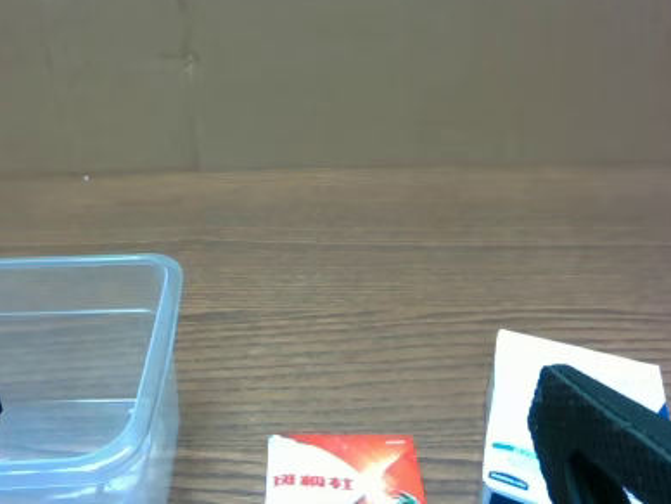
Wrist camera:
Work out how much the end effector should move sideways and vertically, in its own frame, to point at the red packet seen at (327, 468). The in-plane displacement from the gripper axis to the red packet seen at (327, 468) amounts to 3.2 cm to the right and 15.0 cm down.
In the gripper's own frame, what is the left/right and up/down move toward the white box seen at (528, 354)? To center the white box seen at (528, 354) on the tool axis, the gripper moves 14.6 cm to the right and 13.5 cm down.
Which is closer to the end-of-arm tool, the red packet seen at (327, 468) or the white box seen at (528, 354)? Among the red packet seen at (327, 468) and the white box seen at (528, 354), the end effector's fingertips are closer to the red packet.
